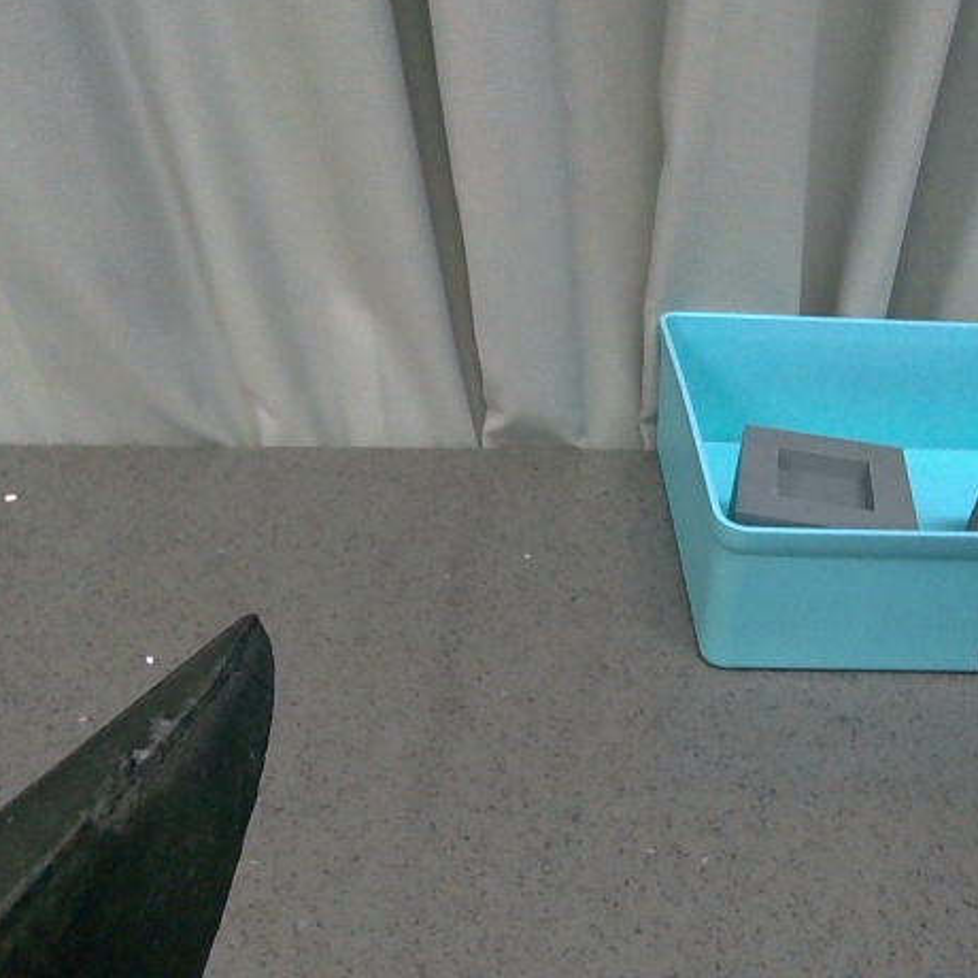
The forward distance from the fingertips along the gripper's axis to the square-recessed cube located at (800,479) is 13.0 in.
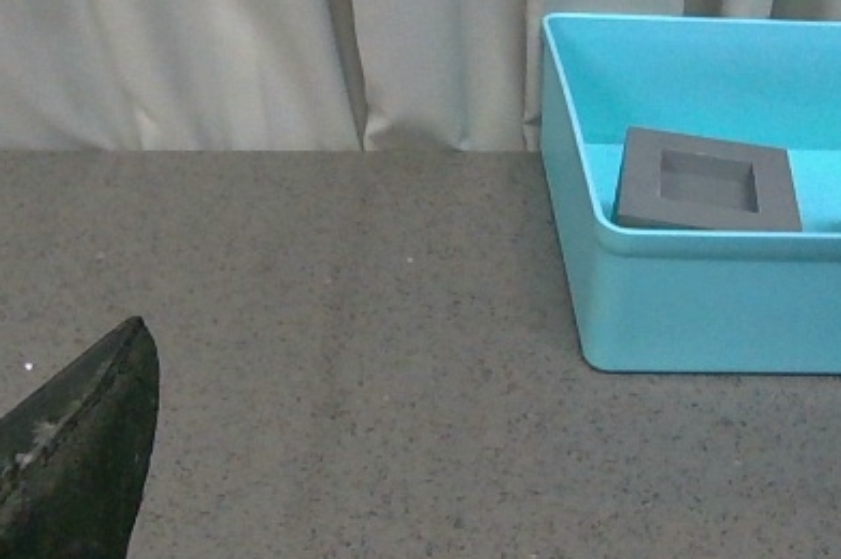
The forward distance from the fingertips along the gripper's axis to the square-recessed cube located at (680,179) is 13.0 in.
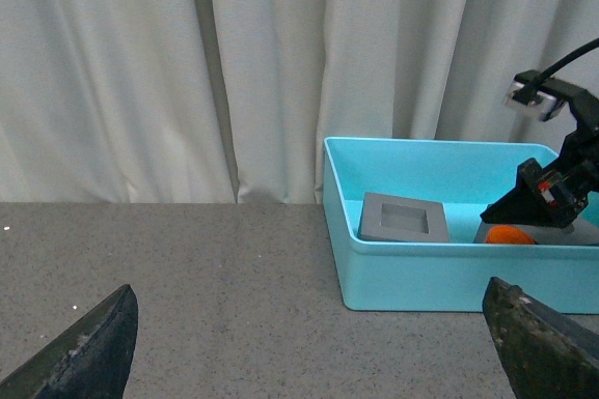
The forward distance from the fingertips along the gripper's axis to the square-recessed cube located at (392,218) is 13.0 in.
